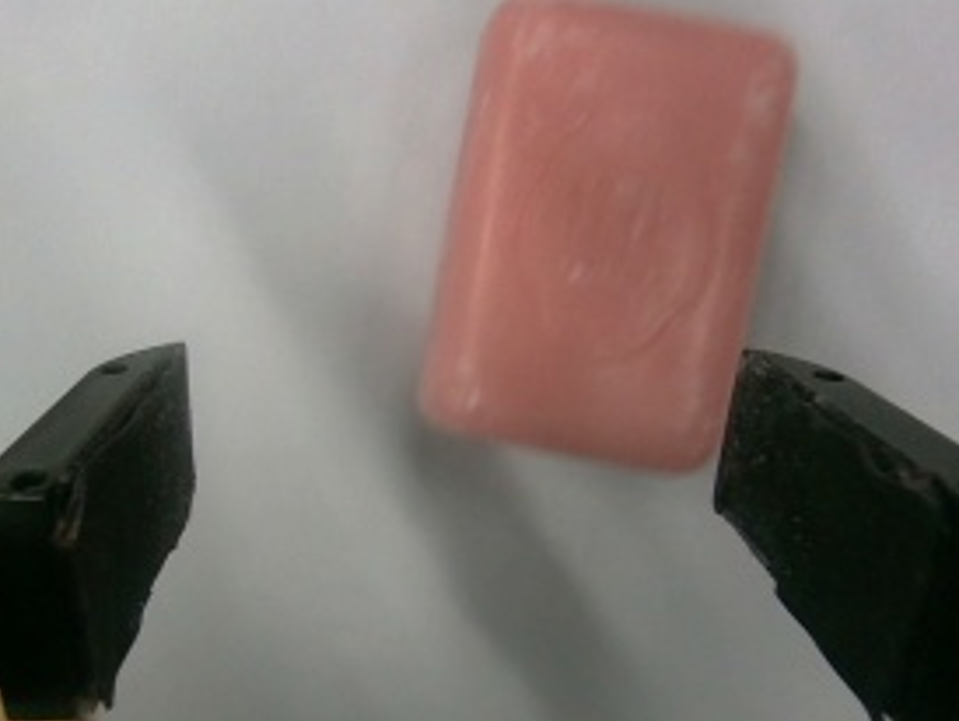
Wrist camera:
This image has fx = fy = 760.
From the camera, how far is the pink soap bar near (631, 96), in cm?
Its depth is about 13 centimeters.
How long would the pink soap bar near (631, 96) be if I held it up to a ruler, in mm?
75 millimeters or so.
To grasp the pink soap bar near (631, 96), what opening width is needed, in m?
Roughly 0.05 meters.
